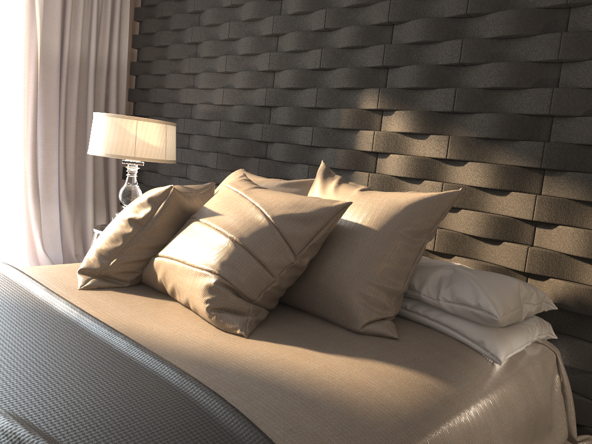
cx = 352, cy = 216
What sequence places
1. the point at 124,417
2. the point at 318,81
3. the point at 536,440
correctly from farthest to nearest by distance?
the point at 318,81
the point at 536,440
the point at 124,417

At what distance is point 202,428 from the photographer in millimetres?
910

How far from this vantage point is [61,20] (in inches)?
139

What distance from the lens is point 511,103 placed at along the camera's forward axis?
2007 millimetres

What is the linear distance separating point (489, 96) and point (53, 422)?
1807 millimetres

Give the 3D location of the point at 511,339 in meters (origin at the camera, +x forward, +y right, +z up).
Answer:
(1.59, 0.50, -0.38)

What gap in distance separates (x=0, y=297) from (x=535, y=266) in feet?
5.75

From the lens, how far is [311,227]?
61.1 inches

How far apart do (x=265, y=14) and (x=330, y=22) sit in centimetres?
54

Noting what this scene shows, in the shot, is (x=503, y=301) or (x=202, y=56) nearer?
(x=503, y=301)

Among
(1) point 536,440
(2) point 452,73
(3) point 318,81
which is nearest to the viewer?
(1) point 536,440

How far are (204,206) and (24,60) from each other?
2554 millimetres

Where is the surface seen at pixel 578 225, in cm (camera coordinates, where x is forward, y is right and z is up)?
(185, 82, -3)

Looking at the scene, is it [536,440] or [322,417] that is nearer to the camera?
[322,417]

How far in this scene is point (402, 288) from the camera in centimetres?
163

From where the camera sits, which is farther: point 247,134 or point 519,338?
point 247,134

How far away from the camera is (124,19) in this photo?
3.88m

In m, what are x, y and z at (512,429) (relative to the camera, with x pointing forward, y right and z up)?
(1.38, 0.44, -0.58)

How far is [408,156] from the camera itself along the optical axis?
7.44ft

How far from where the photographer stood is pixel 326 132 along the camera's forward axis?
2.60 m

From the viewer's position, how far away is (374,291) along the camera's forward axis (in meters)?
1.56

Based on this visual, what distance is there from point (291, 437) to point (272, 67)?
228 centimetres

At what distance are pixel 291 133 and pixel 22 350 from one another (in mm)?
1885
